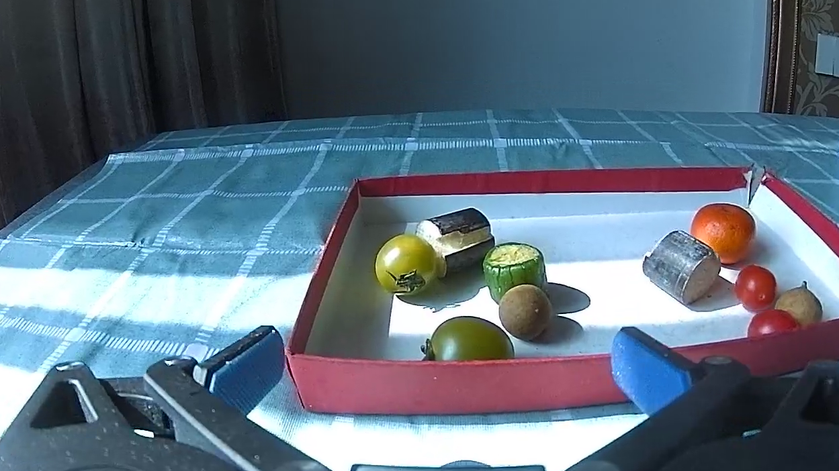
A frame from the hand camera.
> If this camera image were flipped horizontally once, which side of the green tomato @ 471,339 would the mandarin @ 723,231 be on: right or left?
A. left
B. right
A
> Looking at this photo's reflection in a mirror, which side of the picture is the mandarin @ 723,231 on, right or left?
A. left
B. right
A
